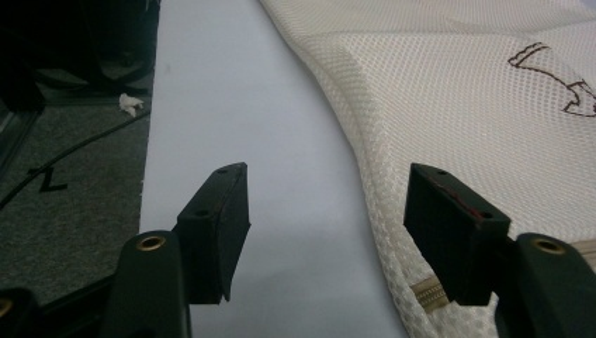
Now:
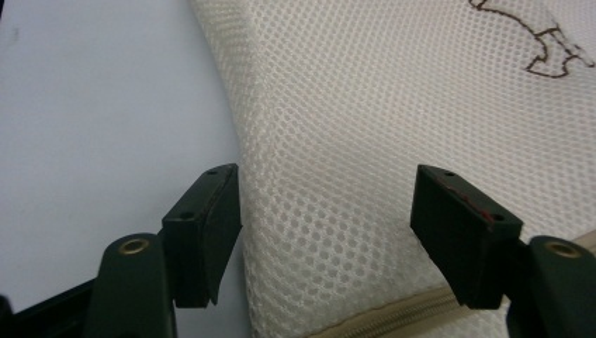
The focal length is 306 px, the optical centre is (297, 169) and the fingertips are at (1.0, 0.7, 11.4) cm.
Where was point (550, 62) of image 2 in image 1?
[583, 105]
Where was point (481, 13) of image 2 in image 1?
[519, 69]
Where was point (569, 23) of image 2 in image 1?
[593, 79]
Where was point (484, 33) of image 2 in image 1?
[524, 83]
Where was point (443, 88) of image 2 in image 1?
[498, 120]
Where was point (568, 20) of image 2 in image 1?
[591, 77]
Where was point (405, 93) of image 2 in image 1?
[470, 121]
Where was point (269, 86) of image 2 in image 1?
[374, 106]
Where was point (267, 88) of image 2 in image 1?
[373, 107]
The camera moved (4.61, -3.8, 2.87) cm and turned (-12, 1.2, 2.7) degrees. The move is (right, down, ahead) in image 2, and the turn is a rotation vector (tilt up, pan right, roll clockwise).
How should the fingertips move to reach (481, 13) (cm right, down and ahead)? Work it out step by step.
In image 1: (519, 69)
Lens distortion: small
Corrected for the turn = (519, 69) rotated by (12, -1.2, -2.7) degrees = (524, -18)
Shift in x = 524 - 481 = 43 px
Pixels from centre = 524 - 297 = 227 px
Depth = (focal length * move right - pixels from centre * move ahead) / shift = (306 * 4.61 - 227 * 2.87) / 43 = (1410.66 - 651.49) / 43 = 759.17 / 43 = 17.7 cm
Right of the camera: about 10.8 cm
Down from the camera: about -9.1 cm
From the fingertips = (right, down, depth) - fingertips = (10.8, -9.1, 17.7) - (1.0, 0.7, 11.4) = (9.8, -9.8, 6.3) cm
Would the fingertips close on that exact spot? no
